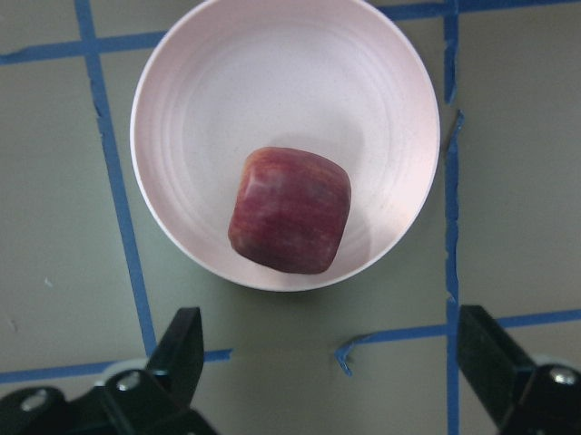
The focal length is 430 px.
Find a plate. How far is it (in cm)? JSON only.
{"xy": [321, 77], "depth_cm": 28.0}
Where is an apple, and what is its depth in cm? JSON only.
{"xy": [293, 199], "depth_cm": 22.8}
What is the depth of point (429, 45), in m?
0.282
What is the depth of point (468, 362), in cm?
13.6
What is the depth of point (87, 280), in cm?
31.9
